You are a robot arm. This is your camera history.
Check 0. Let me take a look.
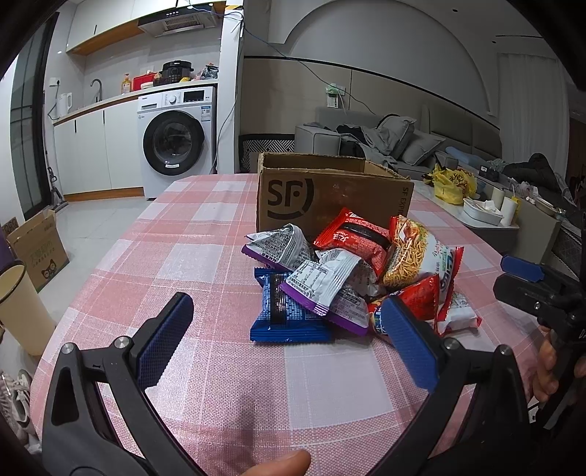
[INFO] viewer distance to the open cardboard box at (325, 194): 37 cm
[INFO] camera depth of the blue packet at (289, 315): 25 cm
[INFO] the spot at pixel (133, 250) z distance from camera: 37 cm
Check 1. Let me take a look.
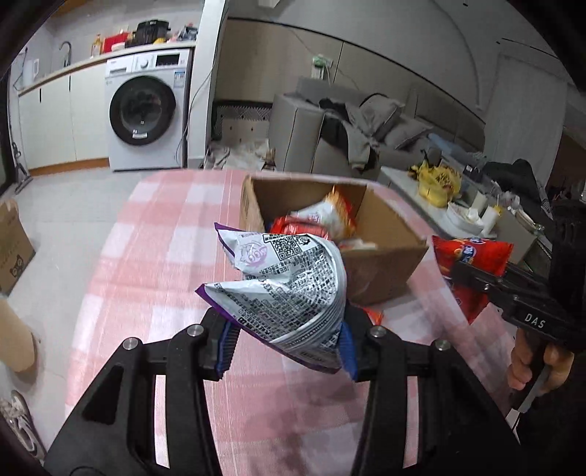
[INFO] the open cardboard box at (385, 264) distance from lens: 28 cm
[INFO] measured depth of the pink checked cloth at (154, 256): 33 cm
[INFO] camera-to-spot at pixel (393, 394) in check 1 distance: 5 cm
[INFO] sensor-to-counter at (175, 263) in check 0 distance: 35 cm
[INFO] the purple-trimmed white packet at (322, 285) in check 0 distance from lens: 25 cm
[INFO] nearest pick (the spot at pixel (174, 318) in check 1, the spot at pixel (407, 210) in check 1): The spot at pixel (174, 318) in check 1
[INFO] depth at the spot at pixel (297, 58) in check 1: 171 cm
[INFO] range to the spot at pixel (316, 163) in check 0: 51 cm
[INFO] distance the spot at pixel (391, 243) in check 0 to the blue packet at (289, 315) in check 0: 18 cm
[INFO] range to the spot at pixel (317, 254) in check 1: 10 cm
